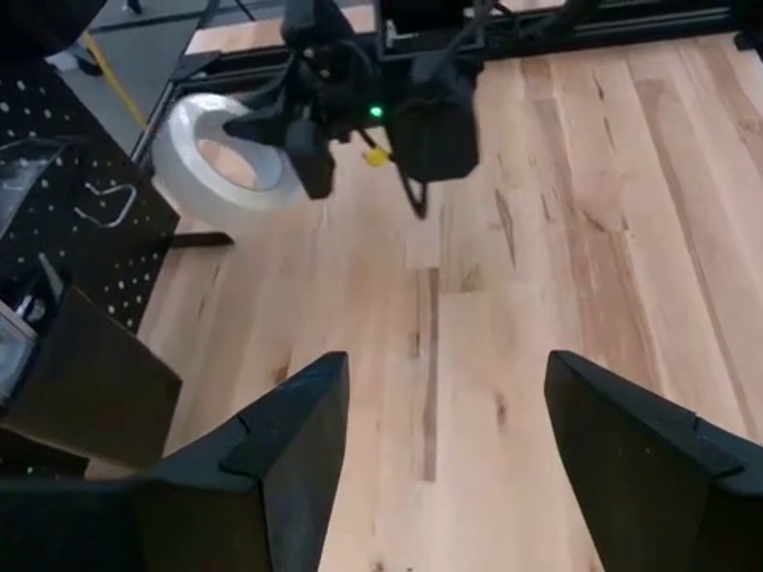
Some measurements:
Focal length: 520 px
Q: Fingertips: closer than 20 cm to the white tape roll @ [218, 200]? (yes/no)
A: no
